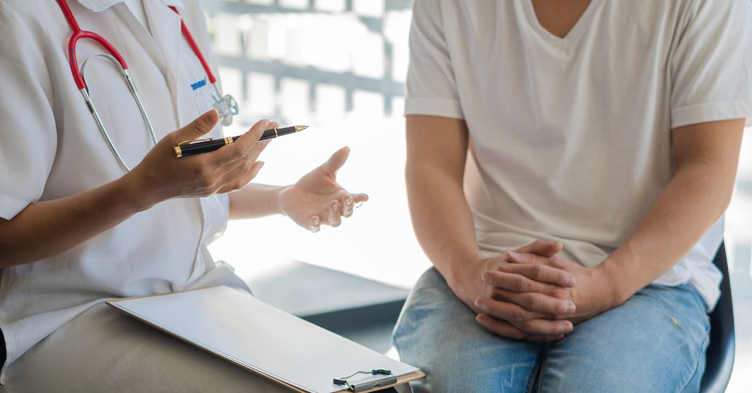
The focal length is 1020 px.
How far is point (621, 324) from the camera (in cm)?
110.8
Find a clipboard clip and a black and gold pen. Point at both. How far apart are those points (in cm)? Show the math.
Clipboard clip: pixel (368, 383), depth: about 96.9 cm
Black and gold pen: pixel (227, 141), depth: about 98.8 cm
Gap in the image plane: about 27.0 cm
Depth gap = 98.8 - 96.9 = 1.9 cm
Distance = sqrt(gap in the image plane^2 + depth gap^2) = sqrt(27.0^2 + 1.9^2) = 27.1 cm
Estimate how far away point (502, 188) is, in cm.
127.5
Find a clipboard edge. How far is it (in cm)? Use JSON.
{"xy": [242, 366], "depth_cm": 98.9}
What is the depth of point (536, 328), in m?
1.111
